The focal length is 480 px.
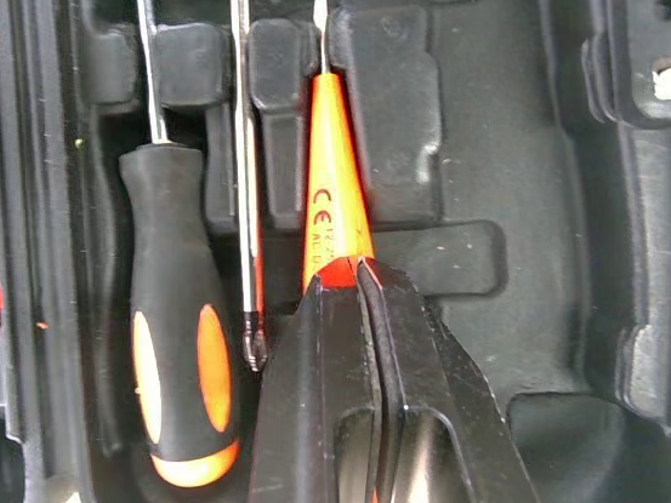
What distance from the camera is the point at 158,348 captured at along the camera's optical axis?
0.103 metres

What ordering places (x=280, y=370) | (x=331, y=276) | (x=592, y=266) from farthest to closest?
1. (x=592, y=266)
2. (x=331, y=276)
3. (x=280, y=370)

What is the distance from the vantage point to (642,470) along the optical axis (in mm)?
105

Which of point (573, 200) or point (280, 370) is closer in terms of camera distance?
point (280, 370)

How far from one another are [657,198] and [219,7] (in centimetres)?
11.0

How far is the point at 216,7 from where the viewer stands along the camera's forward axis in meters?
0.120

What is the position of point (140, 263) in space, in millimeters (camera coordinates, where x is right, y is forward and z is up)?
(-44, 106, -3)

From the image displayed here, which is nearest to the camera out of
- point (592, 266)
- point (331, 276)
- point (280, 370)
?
point (280, 370)

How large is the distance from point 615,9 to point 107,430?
0.142 metres

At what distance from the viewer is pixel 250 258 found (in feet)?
0.358

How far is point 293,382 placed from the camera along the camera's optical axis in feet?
0.208

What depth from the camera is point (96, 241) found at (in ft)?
0.351

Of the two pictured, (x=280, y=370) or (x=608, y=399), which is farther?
(x=608, y=399)

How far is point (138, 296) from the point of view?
105 millimetres

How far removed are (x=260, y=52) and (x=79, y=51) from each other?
42mm

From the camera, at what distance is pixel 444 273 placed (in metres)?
0.118

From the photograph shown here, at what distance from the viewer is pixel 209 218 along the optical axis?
111mm

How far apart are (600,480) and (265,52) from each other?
0.124 meters

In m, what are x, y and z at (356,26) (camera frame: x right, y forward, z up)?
(0.004, 0.102, 0.048)

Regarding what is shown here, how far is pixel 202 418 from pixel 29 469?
40mm

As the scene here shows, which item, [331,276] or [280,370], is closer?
[280,370]

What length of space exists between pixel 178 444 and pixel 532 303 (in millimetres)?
87

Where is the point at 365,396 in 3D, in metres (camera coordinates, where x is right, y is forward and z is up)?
(0.004, 0.060, -0.018)
